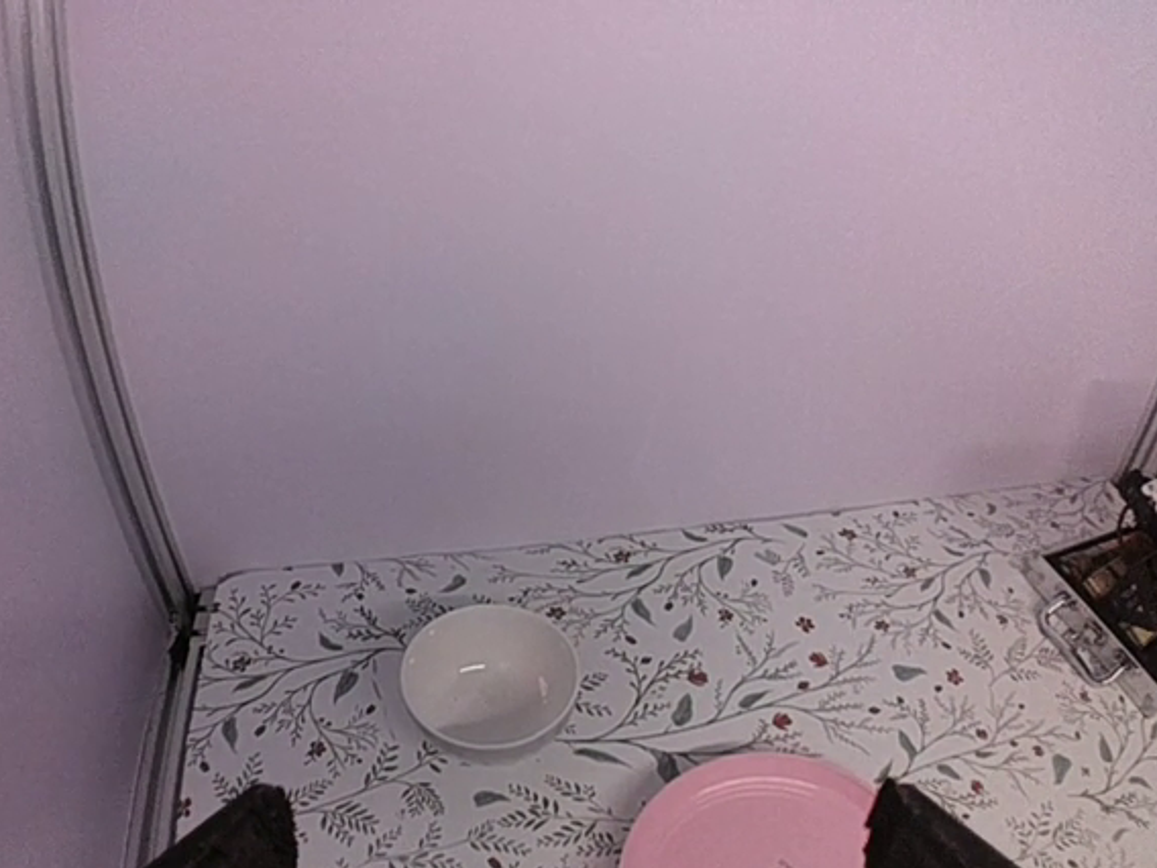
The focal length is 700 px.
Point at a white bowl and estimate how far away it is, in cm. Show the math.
Pixel: (491, 673)
Opposite edges: (402, 682), (577, 682)
Apparent span = 577 - 402 = 175 px
Actual span: about 11.4 cm
Depth = focal length * actual span / apparent span = 700 * 11.4 / 175 = 45.6 cm
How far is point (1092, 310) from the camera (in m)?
0.61
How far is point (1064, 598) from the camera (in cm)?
56.4
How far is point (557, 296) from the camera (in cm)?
49.2
